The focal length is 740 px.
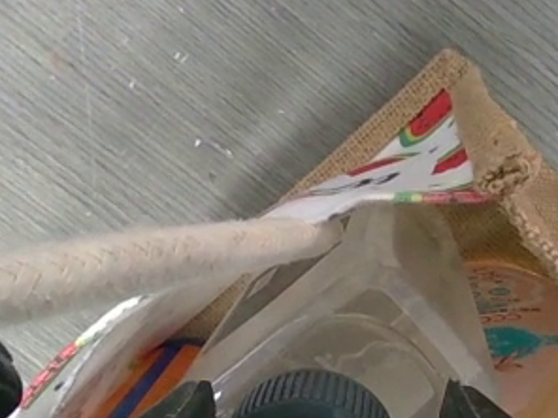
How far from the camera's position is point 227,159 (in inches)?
12.28

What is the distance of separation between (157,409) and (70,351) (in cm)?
6.8

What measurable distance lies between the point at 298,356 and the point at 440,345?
0.030 metres

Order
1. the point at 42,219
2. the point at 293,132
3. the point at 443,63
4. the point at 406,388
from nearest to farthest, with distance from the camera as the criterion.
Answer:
the point at 406,388 < the point at 443,63 < the point at 293,132 < the point at 42,219

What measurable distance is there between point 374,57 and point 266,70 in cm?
4.3

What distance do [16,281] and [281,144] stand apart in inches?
8.79

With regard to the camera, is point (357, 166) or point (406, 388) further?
point (357, 166)

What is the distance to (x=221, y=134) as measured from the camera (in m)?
0.311

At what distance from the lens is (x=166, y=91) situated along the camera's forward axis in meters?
0.311

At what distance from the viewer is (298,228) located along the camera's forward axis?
14.9 cm

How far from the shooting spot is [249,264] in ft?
0.429

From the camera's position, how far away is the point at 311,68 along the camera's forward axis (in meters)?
0.300

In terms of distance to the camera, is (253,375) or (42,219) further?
(42,219)

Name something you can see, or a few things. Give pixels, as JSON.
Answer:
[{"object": "clear bottle", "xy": [376, 302]}]

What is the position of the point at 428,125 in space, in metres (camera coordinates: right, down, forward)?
(0.055, -0.030, 0.274)

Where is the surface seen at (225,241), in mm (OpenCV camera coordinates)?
(-9, 6, 125)

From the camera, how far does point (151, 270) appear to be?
0.108 meters

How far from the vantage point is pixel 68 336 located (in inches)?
13.40
